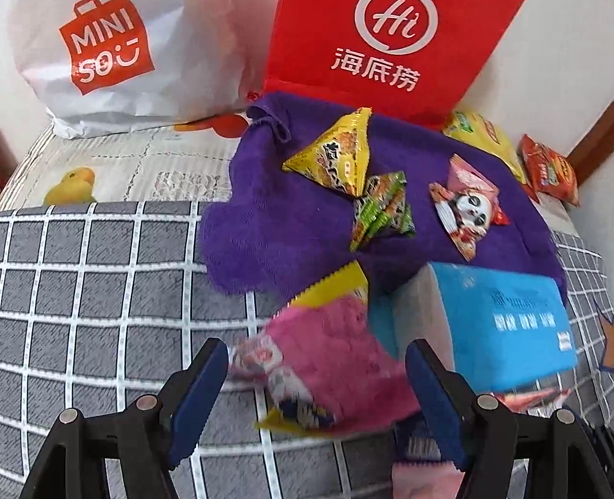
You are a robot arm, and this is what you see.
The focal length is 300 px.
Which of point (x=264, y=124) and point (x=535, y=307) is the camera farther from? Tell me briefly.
Between point (x=264, y=124) and point (x=535, y=307), the object deeper in the scene is point (x=264, y=124).
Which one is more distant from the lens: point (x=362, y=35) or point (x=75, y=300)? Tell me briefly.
Of point (x=362, y=35) and point (x=75, y=300), the more distant from the viewpoint is point (x=362, y=35).
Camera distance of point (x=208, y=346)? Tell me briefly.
The range from the camera to point (x=208, y=346) is 10 cm.
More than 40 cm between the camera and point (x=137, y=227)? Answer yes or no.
No
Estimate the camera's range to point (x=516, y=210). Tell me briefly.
Looking through the camera, point (x=516, y=210) is about 30 cm away.
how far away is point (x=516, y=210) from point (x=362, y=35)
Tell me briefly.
Point (x=362, y=35) and point (x=516, y=210) sit about 28 cm from each other.
